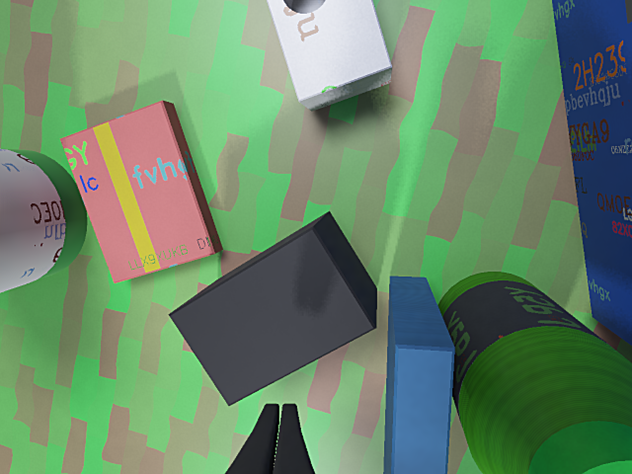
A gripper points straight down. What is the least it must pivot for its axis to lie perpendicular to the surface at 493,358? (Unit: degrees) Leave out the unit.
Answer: 90
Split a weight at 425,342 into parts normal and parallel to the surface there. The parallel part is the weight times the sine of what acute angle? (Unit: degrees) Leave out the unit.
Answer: 88
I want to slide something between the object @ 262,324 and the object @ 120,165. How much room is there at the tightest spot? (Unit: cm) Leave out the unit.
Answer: 1.0
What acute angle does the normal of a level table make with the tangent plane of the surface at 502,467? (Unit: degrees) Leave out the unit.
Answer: 29
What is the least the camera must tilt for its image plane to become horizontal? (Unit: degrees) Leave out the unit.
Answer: 13
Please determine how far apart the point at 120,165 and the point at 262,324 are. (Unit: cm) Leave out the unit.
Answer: 9.8
